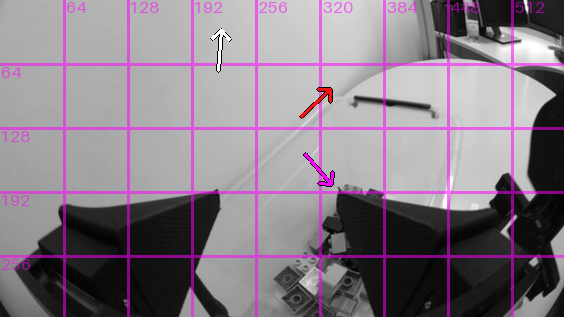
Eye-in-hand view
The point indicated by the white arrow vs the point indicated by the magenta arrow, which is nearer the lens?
The point indicated by the magenta arrow
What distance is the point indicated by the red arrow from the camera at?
Approx. 63.1cm
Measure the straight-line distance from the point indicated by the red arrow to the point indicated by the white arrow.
Approx. 38.5cm
